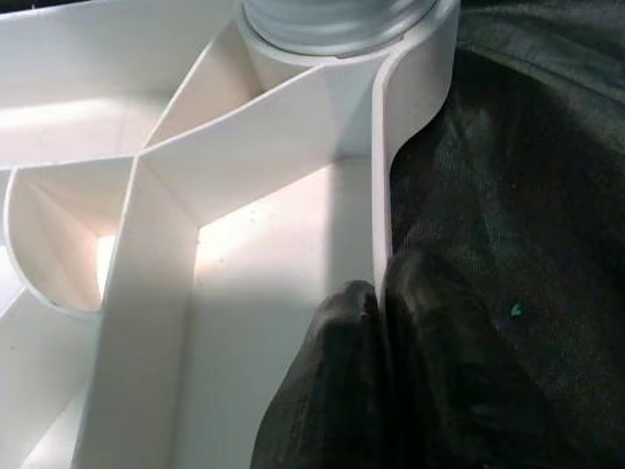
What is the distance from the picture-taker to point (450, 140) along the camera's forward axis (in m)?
0.144

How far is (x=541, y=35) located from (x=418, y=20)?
53 mm

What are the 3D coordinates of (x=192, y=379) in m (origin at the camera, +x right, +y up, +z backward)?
(-0.030, -0.036, -0.133)

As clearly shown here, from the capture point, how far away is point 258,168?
5.82 inches

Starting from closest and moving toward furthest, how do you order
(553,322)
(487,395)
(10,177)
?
(487,395)
(553,322)
(10,177)

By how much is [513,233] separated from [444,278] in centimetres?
5.4

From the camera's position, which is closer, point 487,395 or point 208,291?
point 487,395

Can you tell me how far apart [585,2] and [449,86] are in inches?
2.06

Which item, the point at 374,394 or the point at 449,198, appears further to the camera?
the point at 449,198

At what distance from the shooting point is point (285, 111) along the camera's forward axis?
135 millimetres

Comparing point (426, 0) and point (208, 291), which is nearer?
point (426, 0)

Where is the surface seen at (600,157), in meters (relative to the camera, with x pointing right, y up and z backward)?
(0.070, 0.019, -0.130)

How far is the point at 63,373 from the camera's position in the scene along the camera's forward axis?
13.6 centimetres

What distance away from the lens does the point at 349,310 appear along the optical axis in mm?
77

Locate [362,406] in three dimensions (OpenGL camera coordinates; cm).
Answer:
(0.6, -2.0, -6.3)

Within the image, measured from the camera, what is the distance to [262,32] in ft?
0.439

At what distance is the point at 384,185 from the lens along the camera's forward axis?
10.6 centimetres

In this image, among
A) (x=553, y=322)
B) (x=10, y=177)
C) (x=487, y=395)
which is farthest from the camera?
(x=10, y=177)

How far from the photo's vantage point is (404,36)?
0.126 meters

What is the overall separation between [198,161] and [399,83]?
2.14 inches

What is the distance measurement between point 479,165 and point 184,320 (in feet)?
0.284

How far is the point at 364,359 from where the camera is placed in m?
0.069
